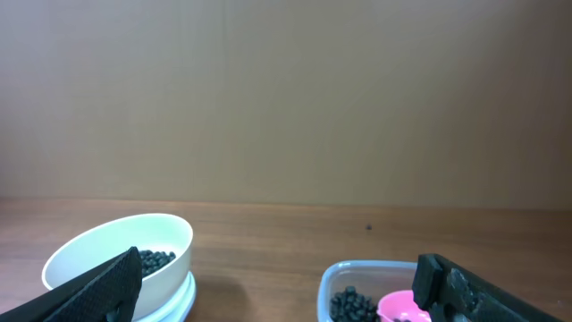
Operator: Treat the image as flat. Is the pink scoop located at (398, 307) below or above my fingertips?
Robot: The pink scoop located at (398, 307) appears below the fingertips in the image.
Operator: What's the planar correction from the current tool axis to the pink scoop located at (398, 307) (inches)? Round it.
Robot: Shift 5 in right and 8 in down.
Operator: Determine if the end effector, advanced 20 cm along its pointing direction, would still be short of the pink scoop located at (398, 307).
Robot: No.
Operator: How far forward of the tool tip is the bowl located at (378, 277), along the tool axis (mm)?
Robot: I'd say 186 mm.
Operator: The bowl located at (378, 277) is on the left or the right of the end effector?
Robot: Going by the photo, right.
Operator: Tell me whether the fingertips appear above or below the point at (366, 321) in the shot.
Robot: In the shot, the fingertips are above the point at (366, 321).
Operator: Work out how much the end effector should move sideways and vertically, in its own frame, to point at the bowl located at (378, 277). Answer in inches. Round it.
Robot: Go 4 in right and 8 in down.
